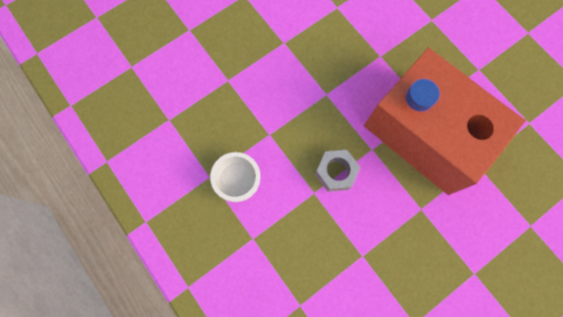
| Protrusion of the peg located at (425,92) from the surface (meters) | 0.010 |
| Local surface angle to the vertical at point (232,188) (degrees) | 89 |
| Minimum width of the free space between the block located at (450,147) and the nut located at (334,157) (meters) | 0.026 |
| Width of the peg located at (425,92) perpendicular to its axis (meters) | 0.018 |
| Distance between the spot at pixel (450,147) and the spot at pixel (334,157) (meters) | 0.074 |
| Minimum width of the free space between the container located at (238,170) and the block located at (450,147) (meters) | 0.083 |
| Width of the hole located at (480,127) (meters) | 0.017 |
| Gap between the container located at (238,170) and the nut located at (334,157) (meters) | 0.038 |
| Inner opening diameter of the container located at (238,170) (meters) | 0.027 |
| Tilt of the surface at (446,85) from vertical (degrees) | 90 |
